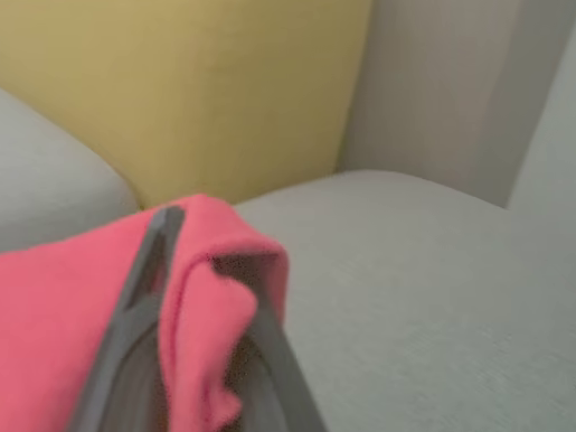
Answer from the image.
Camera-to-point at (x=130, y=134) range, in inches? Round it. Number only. 27
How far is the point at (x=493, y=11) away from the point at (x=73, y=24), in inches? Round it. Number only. 21
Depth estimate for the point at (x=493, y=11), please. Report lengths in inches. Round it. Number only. 27
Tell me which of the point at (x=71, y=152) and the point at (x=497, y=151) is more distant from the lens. point at (x=497, y=151)
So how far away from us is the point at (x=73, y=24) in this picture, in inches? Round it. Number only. 28
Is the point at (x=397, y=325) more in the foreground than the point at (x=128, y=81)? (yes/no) yes
